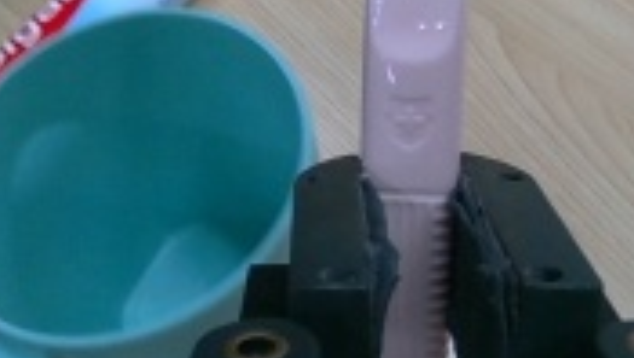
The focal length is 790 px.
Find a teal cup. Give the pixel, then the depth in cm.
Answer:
(121, 193), 23.5 cm

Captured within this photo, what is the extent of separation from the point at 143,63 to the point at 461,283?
135 mm

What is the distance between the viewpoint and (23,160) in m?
0.203

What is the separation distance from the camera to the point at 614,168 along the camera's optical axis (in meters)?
0.270

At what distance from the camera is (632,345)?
0.071 meters

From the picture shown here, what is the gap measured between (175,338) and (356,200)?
0.076 m

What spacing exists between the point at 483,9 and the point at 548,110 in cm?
5.5

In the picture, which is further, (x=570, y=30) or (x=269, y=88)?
(x=570, y=30)

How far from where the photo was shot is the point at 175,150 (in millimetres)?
232

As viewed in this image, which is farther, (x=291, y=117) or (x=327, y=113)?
(x=327, y=113)

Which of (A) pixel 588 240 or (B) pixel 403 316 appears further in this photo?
(A) pixel 588 240

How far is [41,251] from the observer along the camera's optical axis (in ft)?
0.700

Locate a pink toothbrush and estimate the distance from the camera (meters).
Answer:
[407,16], 0.093 meters

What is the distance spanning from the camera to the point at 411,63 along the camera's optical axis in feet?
0.304

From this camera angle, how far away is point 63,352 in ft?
0.526

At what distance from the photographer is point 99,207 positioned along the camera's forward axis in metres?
0.231

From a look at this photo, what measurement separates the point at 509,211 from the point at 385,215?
1.5 centimetres

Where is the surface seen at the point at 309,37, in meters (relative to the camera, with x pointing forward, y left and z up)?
(0.319, 0.003, 0.057)

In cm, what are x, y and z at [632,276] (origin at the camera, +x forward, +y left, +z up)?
(25.0, -10.1, -3.1)
